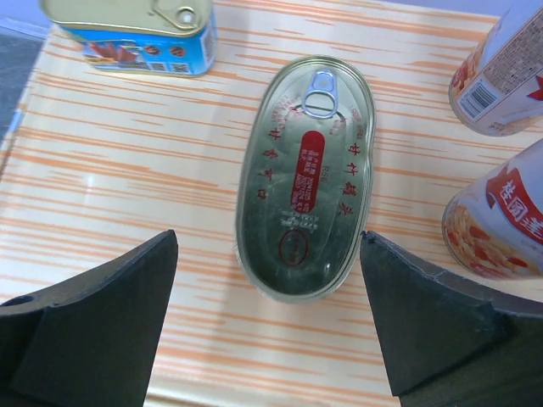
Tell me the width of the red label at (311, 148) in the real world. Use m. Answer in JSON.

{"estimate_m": 0.013}

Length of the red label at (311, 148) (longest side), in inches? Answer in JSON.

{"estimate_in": 2.0}

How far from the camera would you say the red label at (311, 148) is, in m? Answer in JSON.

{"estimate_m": 0.191}

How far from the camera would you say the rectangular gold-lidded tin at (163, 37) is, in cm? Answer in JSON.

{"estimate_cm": 20.2}

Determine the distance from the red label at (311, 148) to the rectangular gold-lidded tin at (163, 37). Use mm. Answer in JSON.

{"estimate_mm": 115}

